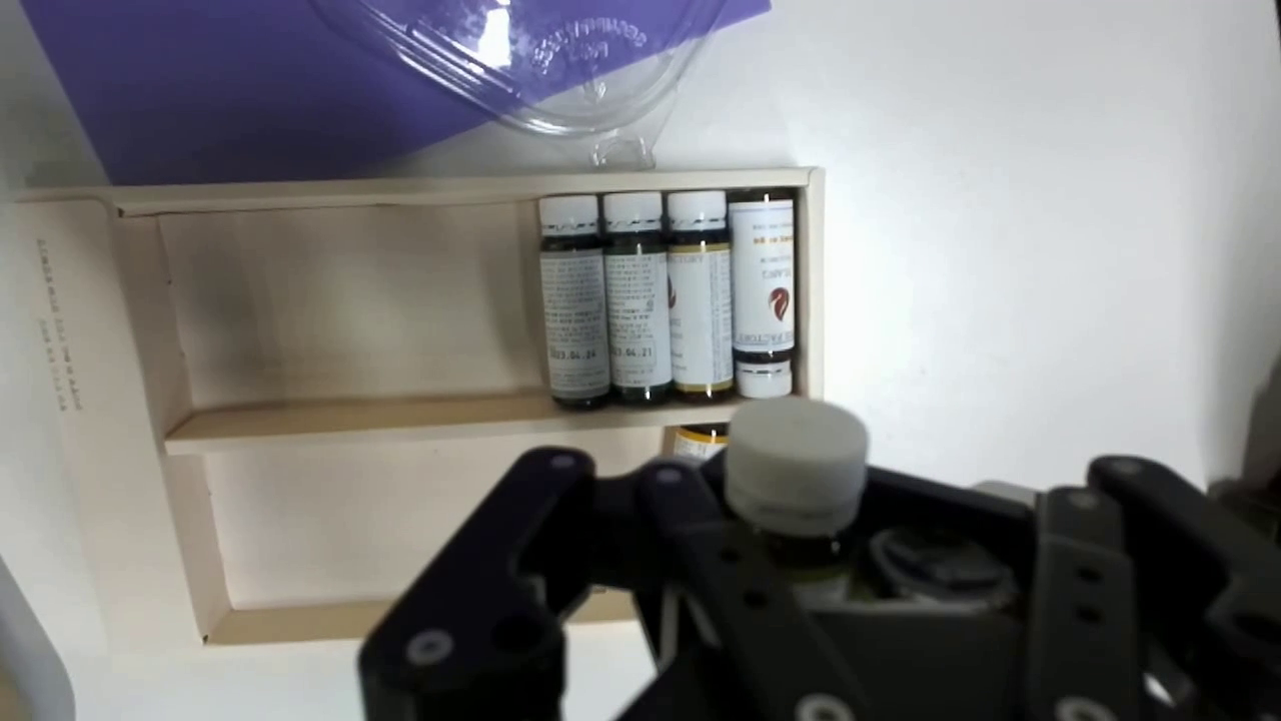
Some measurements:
the labelled bottle at (x=571, y=258) grip opening = 2.3cm.
the labelled bottle at (x=571, y=258) z-depth = 27.2cm.
max dimension of the labelled bottle at (x=571, y=258) = 8.0cm.
